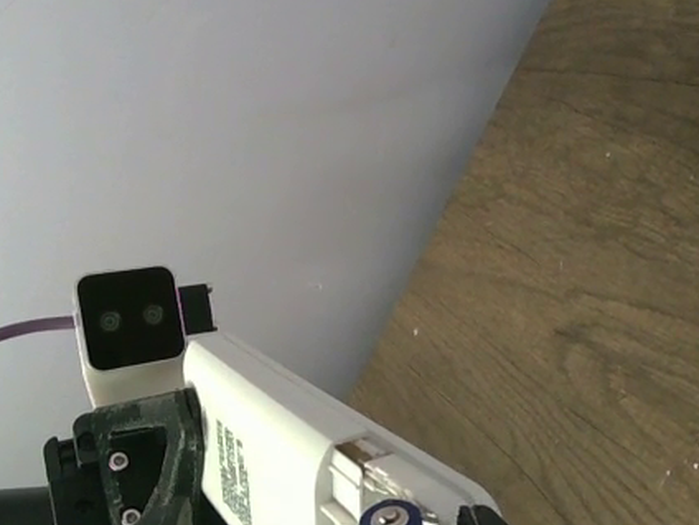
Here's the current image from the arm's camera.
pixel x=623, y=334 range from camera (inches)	17
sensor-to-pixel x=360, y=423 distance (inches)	5
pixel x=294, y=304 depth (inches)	28
